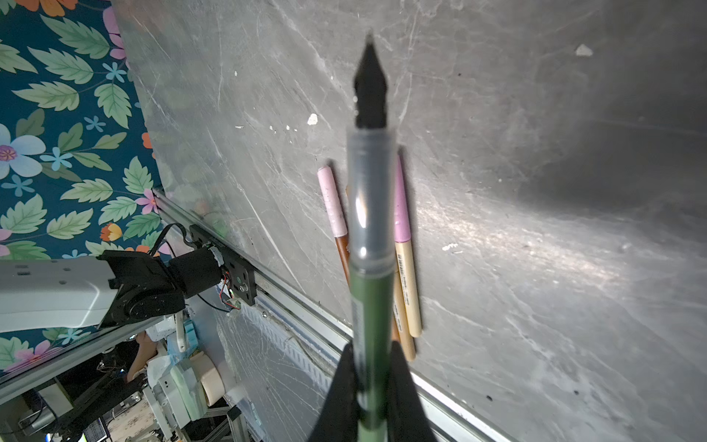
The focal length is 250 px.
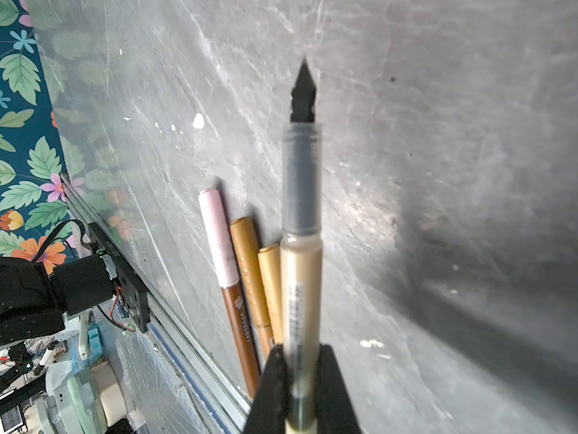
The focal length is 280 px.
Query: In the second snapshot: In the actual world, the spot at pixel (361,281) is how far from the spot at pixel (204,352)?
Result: Around 0.205 m, point to point.
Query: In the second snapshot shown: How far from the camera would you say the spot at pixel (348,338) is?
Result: Depth: 0.132 m.
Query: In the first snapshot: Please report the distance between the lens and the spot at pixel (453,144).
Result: About 0.149 m from the camera.
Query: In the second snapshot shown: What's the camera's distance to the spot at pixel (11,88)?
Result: The camera is 0.506 m from the spot at pixel (11,88).
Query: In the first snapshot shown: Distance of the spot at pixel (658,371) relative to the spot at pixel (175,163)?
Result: It's about 0.619 m.
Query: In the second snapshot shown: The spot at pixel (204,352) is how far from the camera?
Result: About 0.267 m from the camera.
